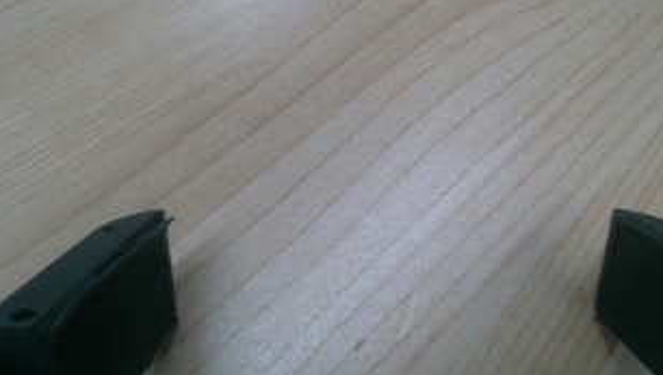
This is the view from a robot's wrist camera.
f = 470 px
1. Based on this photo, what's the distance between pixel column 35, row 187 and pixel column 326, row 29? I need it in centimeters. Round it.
about 9 centimeters
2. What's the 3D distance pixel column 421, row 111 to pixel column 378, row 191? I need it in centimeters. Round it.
about 3 centimeters
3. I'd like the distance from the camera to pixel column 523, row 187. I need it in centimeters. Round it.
about 11 centimeters
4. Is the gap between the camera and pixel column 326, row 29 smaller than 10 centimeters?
no
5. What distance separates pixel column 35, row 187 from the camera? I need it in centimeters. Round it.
about 11 centimeters
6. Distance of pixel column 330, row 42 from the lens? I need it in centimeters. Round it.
about 14 centimeters
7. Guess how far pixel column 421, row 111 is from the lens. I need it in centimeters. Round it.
about 12 centimeters
